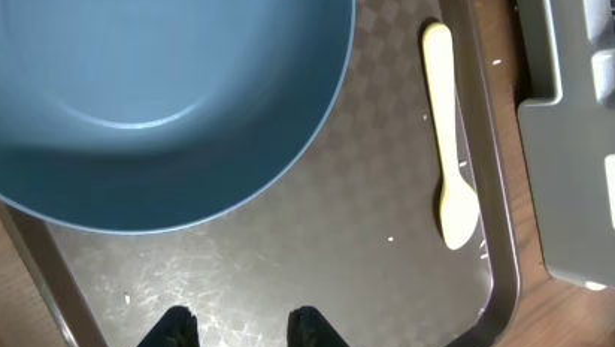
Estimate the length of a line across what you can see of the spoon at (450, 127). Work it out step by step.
Actual size ≈ 15.8 cm
Edge pixels: (440, 22), (462, 245)
Size in the image = √((462 − 440)² + (245 − 22)²) = 224 px
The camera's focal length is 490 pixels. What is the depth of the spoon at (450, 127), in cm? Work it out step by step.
Depth = focal length × actual size / size in the image = 490 × 15.8 / 224 = 34.6 cm
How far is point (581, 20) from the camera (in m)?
0.29
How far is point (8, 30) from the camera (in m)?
0.23
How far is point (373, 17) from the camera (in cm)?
29.8
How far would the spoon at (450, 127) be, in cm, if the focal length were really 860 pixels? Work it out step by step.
Depth = focal length × actual size / size in the image = 860 × 15.8 / 224 = 60.7 cm
